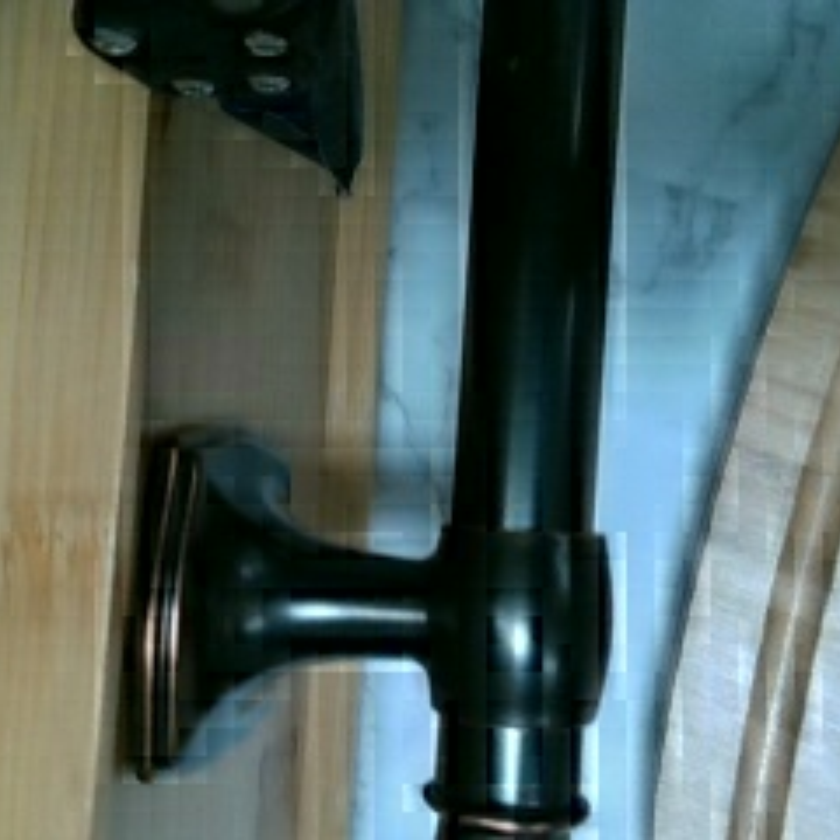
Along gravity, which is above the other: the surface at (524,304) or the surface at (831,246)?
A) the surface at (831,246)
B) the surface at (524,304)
B
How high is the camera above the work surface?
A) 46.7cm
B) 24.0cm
B
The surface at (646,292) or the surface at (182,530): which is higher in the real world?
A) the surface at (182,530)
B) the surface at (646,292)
A
